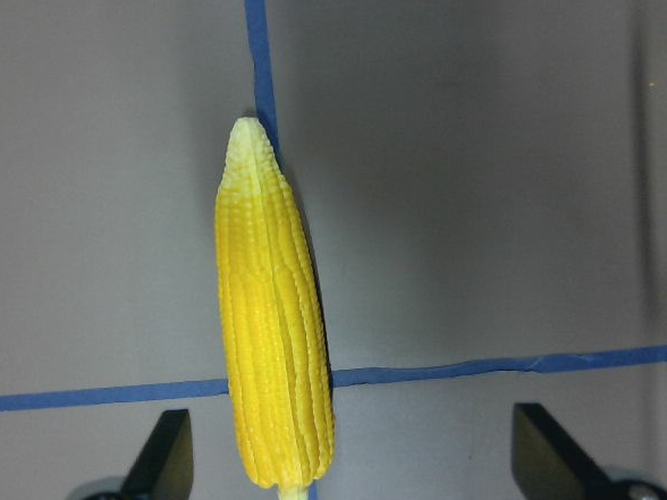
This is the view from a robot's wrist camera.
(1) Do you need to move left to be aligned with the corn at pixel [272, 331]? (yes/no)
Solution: Yes
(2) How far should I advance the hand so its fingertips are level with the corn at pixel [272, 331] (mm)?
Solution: Around 88 millimetres
